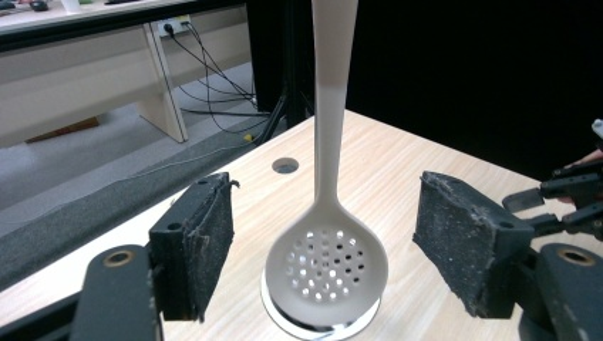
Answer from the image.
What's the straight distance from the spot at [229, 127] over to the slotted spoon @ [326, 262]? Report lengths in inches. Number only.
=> 70.0
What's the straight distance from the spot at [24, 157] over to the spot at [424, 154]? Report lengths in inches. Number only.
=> 83.4
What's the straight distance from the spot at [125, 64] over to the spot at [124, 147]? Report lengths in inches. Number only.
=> 21.9
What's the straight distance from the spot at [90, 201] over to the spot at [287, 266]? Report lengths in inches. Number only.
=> 60.0
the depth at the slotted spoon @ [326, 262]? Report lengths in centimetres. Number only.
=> 26.5
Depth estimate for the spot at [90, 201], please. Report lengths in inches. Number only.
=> 56.4
